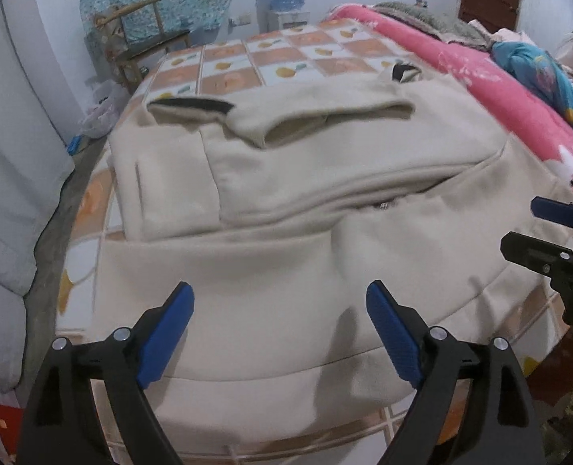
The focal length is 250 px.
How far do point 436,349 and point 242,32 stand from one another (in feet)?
7.146

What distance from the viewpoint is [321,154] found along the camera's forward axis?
205mm

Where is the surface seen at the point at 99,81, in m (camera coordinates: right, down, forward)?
(-1.420, -1.125, 1.193)

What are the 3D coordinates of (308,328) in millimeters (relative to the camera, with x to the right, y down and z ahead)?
(13, 58, 140)

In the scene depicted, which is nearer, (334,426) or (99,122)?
(334,426)

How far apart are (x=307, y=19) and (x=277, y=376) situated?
6.796ft

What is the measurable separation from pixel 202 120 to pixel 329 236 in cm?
18.1

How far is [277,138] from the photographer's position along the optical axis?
21.1cm

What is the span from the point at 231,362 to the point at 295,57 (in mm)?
465

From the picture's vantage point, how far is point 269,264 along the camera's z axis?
15.5cm

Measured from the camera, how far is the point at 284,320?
144mm

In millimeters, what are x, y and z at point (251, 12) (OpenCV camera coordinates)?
(-268, -1718, 1333)

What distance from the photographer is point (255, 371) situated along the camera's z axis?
4.93 inches

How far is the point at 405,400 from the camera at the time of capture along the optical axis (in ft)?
0.380

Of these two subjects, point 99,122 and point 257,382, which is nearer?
point 257,382

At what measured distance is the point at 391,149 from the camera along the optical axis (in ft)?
0.657

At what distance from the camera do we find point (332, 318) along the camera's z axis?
0.142 meters

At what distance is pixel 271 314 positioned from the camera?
0.146 metres

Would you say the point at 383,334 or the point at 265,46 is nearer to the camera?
the point at 383,334

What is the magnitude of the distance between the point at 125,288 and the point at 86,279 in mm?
70

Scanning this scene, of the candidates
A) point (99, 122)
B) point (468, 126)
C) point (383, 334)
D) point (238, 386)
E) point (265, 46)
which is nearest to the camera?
point (383, 334)

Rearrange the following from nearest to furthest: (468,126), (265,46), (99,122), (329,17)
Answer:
(468,126) → (265,46) → (329,17) → (99,122)

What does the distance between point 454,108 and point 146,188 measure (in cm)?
35.3
